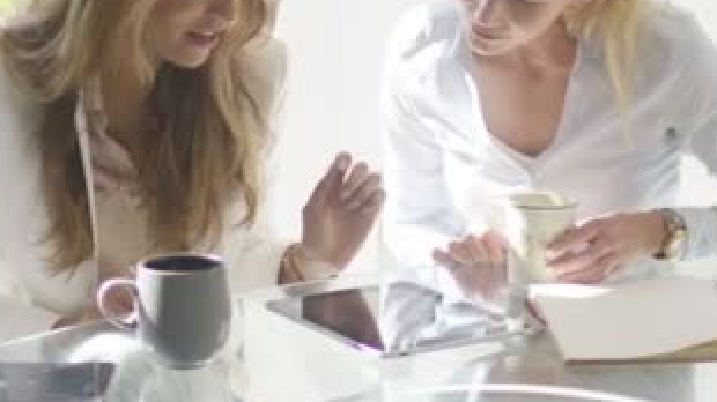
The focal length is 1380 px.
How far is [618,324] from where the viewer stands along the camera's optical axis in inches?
57.5

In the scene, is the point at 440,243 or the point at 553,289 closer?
the point at 553,289

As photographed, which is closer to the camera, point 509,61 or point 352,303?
point 352,303

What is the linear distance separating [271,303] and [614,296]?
1.26 ft

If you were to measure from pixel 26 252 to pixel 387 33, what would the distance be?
73.0 inches

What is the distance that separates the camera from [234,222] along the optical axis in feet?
6.19

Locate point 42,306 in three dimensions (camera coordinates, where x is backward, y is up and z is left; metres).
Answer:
(-1.72, -0.13, 0.39)

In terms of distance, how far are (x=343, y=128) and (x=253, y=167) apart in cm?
171

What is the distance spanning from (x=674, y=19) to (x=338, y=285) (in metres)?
0.71

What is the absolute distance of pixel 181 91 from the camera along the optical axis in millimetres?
1866

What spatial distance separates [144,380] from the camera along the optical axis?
1302 mm

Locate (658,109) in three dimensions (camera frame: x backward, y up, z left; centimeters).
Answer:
(-203, 13, -44)

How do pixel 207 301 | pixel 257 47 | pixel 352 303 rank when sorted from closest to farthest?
pixel 207 301 → pixel 352 303 → pixel 257 47

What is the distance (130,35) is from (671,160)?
874 millimetres

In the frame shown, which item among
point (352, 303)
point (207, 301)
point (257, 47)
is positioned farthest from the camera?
point (257, 47)

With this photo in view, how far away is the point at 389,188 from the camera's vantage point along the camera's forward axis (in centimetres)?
216

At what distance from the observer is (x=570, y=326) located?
1.45 metres

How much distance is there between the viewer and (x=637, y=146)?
2.06m

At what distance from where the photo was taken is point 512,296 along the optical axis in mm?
1579

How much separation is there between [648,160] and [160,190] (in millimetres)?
753

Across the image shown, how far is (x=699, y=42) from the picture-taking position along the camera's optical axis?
2.02 meters

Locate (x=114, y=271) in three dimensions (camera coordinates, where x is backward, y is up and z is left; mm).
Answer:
(-1759, -89, 310)

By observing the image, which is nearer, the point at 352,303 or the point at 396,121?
the point at 352,303
